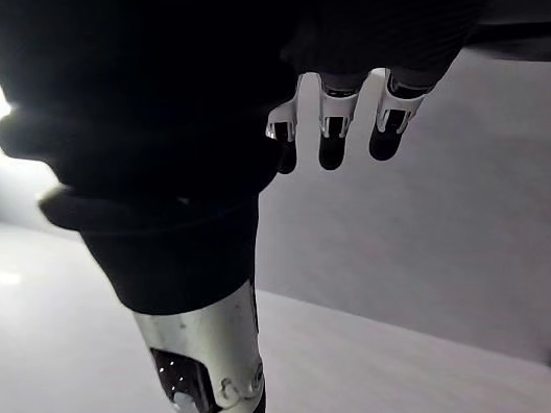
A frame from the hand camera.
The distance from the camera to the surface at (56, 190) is 66mm.
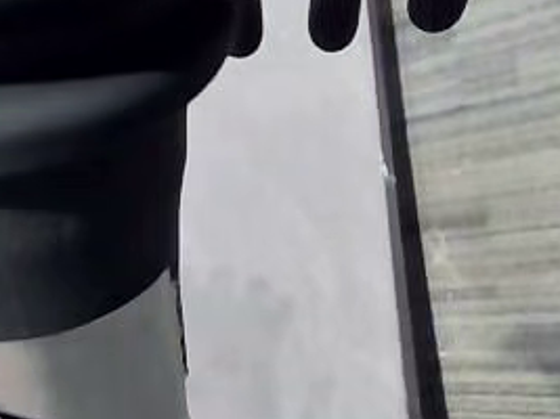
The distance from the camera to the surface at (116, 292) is 64mm.
